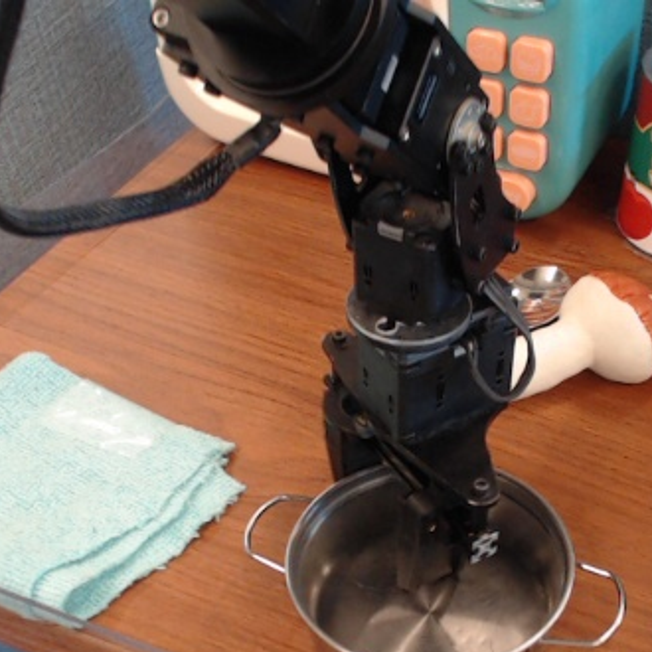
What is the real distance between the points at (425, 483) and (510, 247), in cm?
8.6
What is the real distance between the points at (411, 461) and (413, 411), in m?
0.03
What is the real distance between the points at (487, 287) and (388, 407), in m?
0.05
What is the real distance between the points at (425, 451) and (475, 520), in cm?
2.8
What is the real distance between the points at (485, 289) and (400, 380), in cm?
4.2
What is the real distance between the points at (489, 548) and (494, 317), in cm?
7.8
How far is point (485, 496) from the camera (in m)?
0.39
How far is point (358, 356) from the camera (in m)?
0.44
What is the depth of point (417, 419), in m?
0.40
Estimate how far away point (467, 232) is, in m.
0.35
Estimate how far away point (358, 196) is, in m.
0.37
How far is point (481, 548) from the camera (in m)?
0.40
